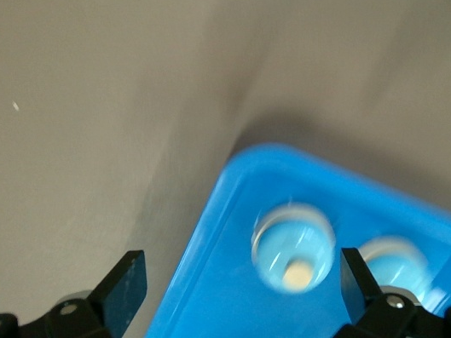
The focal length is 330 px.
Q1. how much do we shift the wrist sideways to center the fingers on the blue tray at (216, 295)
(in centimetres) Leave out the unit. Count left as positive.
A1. 3.0

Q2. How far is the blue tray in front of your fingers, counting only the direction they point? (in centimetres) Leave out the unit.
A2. 11.2

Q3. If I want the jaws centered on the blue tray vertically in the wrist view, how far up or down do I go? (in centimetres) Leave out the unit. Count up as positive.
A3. -9.4

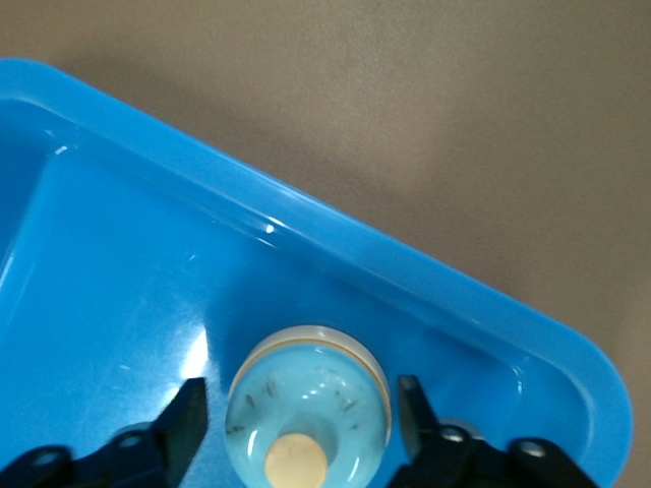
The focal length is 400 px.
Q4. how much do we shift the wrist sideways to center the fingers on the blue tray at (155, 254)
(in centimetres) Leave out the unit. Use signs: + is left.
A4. 6.1

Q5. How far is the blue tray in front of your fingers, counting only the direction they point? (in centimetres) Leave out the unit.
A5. 0.6

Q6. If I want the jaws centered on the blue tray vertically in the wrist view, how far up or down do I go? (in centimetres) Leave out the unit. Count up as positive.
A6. 5.6

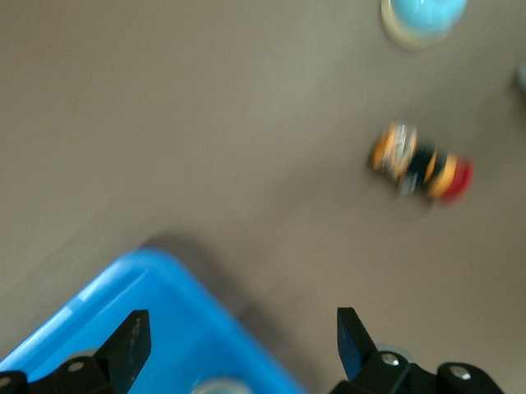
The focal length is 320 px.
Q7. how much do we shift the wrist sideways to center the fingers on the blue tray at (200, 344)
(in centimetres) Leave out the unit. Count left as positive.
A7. 4.7

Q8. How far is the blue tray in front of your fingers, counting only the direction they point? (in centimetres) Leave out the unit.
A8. 11.3

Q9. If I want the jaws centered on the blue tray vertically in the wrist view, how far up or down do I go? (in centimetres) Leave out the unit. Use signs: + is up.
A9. -8.6

